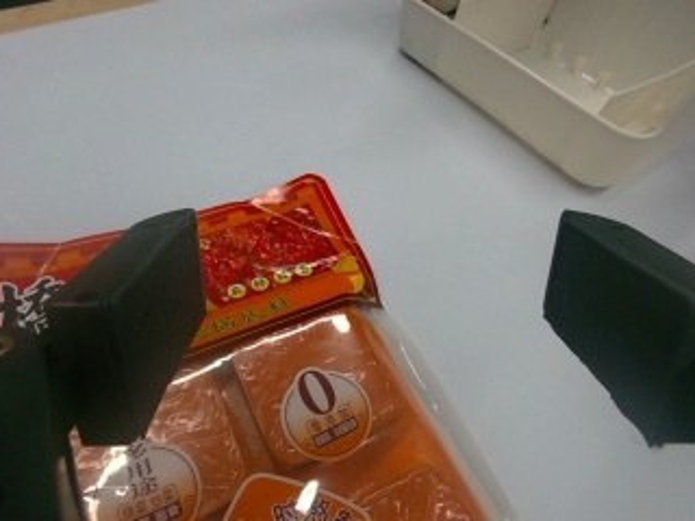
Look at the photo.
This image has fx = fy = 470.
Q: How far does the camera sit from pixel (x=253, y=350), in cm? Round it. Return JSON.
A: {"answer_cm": 20}
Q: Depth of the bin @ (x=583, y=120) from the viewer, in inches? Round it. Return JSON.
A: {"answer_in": 11}
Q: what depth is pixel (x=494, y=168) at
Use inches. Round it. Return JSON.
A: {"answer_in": 13}
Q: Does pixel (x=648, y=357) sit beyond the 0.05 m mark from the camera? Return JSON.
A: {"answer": true}
